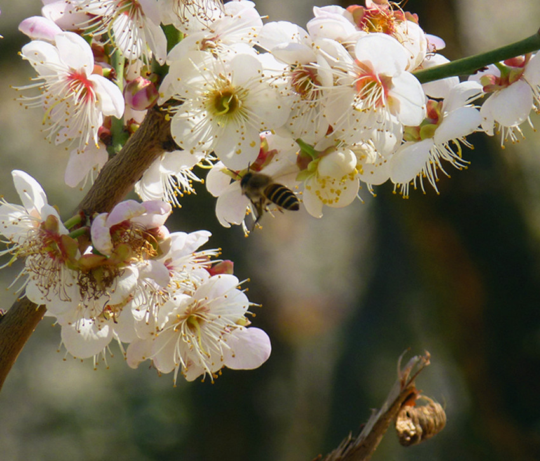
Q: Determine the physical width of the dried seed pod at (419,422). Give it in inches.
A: 0.3 inches
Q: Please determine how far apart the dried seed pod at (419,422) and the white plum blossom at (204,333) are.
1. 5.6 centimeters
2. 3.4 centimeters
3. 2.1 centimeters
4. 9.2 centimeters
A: 1. 5.6 centimeters
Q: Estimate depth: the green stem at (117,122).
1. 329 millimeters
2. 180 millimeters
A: 2. 180 millimeters
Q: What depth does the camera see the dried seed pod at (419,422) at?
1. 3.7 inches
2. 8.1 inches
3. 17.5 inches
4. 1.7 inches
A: 2. 8.1 inches
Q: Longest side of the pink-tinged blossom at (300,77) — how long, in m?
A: 0.022 meters
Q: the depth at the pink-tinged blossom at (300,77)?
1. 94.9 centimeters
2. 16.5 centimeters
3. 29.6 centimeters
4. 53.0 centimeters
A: 2. 16.5 centimeters
